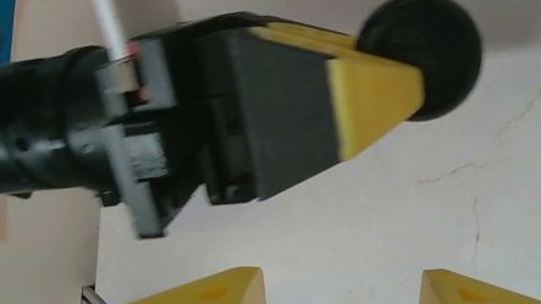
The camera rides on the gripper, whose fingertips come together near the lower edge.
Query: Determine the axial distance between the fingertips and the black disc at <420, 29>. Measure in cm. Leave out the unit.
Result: 10
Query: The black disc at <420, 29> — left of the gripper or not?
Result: No
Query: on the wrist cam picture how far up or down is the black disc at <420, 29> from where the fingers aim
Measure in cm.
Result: up by 2
